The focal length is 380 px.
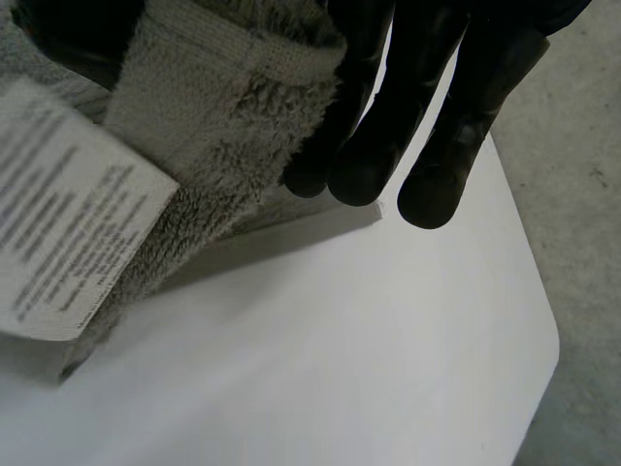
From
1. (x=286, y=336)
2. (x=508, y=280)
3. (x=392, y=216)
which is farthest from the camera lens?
(x=508, y=280)

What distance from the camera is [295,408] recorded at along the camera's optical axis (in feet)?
0.75

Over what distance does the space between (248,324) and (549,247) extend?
51.9 centimetres

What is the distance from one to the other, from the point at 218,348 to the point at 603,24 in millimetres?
577

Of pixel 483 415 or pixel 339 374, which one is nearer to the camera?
pixel 339 374

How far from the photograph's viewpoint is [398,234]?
0.33 meters

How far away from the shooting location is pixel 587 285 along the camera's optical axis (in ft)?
1.78

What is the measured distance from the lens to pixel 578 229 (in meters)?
0.53

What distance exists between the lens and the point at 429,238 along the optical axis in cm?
36.3

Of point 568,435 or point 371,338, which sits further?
point 568,435

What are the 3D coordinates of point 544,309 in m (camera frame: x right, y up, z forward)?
(0.352, -0.117, 0.560)

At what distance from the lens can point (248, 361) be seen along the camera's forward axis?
22.0 cm

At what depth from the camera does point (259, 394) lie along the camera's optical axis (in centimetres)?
21.8

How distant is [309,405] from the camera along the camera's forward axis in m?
0.24

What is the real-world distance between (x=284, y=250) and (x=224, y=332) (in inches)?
2.56

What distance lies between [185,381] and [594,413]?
661 millimetres

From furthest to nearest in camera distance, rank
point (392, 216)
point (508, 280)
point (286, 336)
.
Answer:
point (508, 280) > point (392, 216) > point (286, 336)

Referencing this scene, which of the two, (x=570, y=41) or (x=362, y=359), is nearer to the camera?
(x=362, y=359)

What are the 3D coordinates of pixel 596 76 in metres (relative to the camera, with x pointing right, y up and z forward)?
(0.366, 0.194, 0.479)

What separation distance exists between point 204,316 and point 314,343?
79 millimetres

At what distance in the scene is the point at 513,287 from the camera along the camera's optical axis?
1.588 feet

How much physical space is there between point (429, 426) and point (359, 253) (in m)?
0.15

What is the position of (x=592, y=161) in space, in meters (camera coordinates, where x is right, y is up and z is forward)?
(0.380, 0.091, 0.503)
